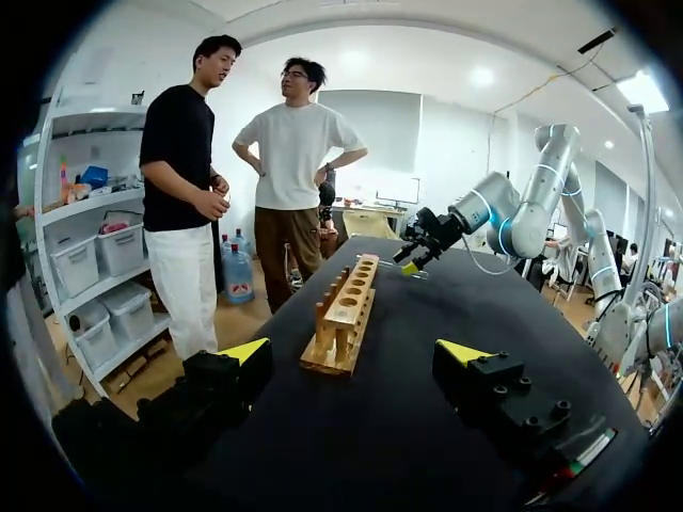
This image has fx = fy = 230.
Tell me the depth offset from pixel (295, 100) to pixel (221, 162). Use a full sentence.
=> The distance from the camera to pixel (221, 162) minus the distance to pixel (295, 100) comes out to 99.6 centimetres.
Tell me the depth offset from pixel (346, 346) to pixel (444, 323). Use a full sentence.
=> The distance from the camera to pixel (444, 323) minus the distance to pixel (346, 346) comes out to 12.2 centimetres.
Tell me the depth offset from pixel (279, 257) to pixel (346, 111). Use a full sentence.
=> The distance from the camera to pixel (346, 111) minus the distance to pixel (279, 257) comes out to 130.0 centimetres.
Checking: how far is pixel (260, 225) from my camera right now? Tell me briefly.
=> Pixel (260, 225) appears at a camera distance of 111.4 centimetres.
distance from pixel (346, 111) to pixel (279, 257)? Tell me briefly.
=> Between pixel (346, 111) and pixel (279, 257), the distance is 236.7 centimetres.
